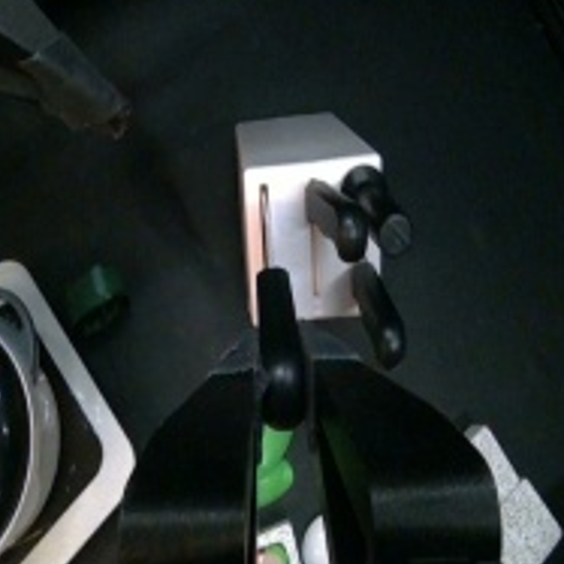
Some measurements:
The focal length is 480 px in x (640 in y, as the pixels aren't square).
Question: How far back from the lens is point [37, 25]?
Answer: 15.5 centimetres.

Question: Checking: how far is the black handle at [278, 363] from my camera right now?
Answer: 12.2 centimetres.

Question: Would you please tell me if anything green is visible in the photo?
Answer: Yes, there is.

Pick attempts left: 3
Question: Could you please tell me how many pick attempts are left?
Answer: 3 pick attempts

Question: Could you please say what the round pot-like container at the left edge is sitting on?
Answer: A white-rimmed, dark-centred surface

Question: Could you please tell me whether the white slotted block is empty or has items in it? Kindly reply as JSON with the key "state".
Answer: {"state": "has items in it"}

